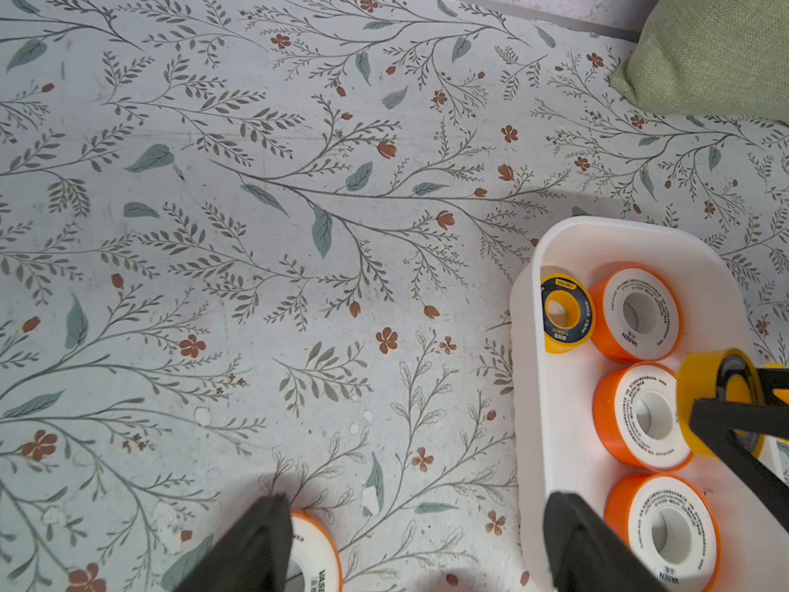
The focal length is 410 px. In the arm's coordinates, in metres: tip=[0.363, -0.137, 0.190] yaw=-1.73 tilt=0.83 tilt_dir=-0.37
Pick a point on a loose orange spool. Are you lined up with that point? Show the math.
Loose orange spool: pixel (315, 581)
Spot straight below the gripper: (367, 466)
Gap right in the image ~ -0.027 m
Gap up in the image ~ -0.053 m
Image right, in the arm's axes = (cos(yaw), sin(yaw)) = (cos(-1.73), sin(-1.73)) = (-0.159, -0.987)
Image up, in the arm's axes = (-sin(yaw), cos(yaw)) = (0.987, -0.159)
Move = gap right * image right + gap up * image up = -0.027 * (-0.159, -0.987) + (-0.053) * (0.987, -0.159) = (-0.048, 0.035) m
Goal = tip + move = (0.363, -0.137) + (-0.048, 0.035) = (0.315, -0.102) m
Distance to move = sqrt((-0.048)**2 + 0.035**2) = 0.059 m
Lined up (within 0.02 m)? 0.059 >= 0.02, so no
